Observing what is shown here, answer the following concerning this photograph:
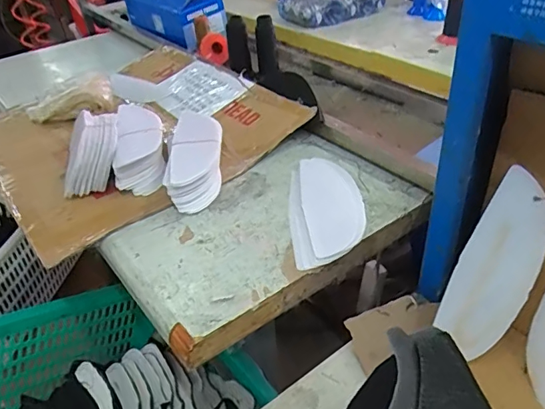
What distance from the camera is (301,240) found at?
616mm

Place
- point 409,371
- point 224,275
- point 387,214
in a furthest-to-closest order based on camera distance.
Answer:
point 387,214
point 224,275
point 409,371

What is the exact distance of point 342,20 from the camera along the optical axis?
1.124 m

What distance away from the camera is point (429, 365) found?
0.237m

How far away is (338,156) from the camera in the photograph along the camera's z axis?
783 millimetres

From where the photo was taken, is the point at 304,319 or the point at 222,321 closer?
the point at 222,321

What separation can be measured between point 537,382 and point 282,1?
3.191ft

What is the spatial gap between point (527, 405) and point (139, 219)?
1.693 feet

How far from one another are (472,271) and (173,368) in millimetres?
514

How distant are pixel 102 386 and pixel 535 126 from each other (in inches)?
26.45

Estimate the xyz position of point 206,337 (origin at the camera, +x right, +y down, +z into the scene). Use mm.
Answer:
(-70, 141, 508)

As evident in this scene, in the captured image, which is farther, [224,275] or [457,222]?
[224,275]

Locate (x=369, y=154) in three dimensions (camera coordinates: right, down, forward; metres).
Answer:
(0.154, -0.080, 0.762)

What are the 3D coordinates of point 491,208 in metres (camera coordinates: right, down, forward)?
(0.227, 0.004, 0.499)

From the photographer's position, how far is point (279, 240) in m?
0.625

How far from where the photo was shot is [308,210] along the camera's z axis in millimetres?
660

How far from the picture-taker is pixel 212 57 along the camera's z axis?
3.757 feet

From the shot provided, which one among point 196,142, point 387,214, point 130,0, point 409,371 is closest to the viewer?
point 409,371

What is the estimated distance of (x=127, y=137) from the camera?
75.9 centimetres

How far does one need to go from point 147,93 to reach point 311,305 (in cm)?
70.6

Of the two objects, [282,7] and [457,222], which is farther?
[282,7]

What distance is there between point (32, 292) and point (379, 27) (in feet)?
3.155

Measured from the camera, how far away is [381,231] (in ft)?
2.076
